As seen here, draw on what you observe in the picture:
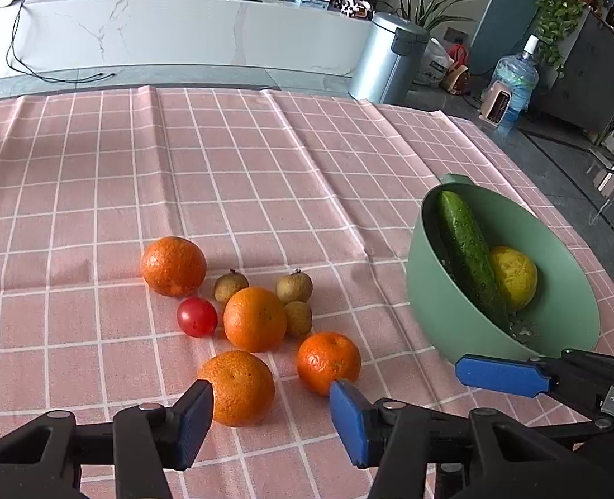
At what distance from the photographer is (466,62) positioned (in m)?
2.252

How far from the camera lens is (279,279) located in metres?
0.337

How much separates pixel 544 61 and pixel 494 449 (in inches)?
117.15

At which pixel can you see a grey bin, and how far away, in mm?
(389,59), 1550 mm

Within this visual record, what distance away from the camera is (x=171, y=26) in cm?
143.0

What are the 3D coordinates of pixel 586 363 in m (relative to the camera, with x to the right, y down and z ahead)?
(0.150, 0.055, 0.179)

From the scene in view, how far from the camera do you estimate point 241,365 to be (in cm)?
23.3

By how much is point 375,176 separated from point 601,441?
0.418 metres

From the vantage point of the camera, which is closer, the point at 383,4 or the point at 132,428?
the point at 132,428

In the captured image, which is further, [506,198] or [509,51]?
[509,51]

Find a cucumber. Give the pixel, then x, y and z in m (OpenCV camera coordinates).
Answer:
[470, 252], at (0.141, 0.000, 0.341)

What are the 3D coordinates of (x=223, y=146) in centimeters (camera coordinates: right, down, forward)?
(-9.3, -11.9, 45.8)

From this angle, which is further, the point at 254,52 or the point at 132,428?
the point at 254,52

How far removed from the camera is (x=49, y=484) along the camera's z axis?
54 millimetres

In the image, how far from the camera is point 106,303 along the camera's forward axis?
0.904 feet

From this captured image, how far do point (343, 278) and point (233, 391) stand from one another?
0.527ft

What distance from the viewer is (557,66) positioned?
87.26 inches

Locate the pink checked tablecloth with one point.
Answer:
(46, 252)

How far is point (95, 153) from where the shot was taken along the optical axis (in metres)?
0.393

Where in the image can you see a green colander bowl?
[565, 327]

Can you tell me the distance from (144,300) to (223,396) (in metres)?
0.107

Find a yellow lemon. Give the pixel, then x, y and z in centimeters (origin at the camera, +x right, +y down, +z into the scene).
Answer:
(515, 277), at (19.3, 2.2, 35.1)

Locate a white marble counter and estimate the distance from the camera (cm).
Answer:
(185,28), 146.4 cm
